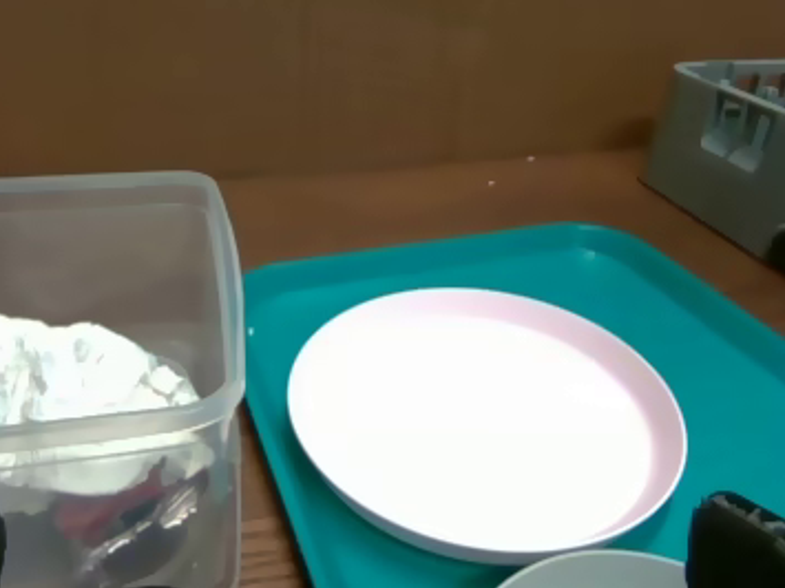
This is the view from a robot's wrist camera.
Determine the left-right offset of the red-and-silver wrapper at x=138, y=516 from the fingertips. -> 3 in left
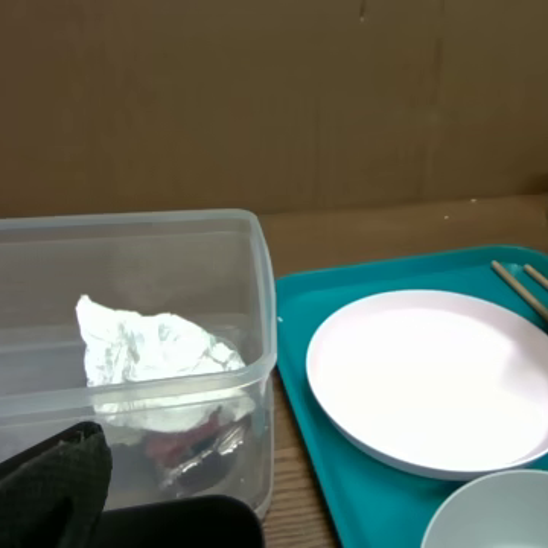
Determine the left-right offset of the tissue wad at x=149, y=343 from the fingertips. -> 5 in left
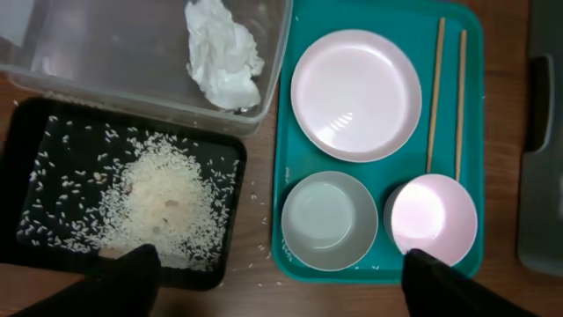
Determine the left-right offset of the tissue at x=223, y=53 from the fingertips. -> 3 in left
